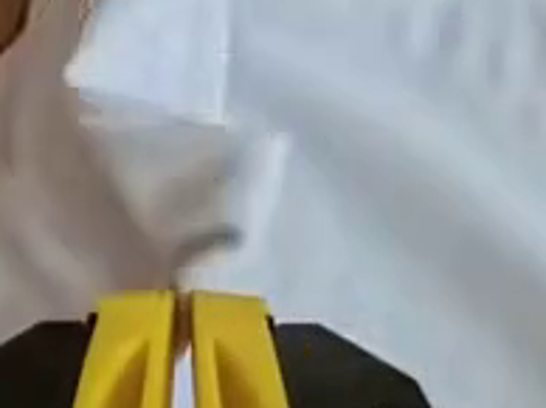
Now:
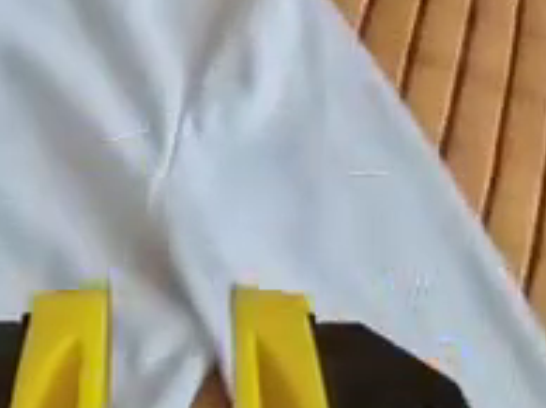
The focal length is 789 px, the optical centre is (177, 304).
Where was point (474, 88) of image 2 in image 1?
out of view
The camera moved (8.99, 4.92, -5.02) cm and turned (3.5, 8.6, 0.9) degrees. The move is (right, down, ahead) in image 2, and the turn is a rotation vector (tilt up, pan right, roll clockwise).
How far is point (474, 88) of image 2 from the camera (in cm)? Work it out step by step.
In image 1: out of view, so can't triangulate
Depth by eye ≈ 29.1 cm
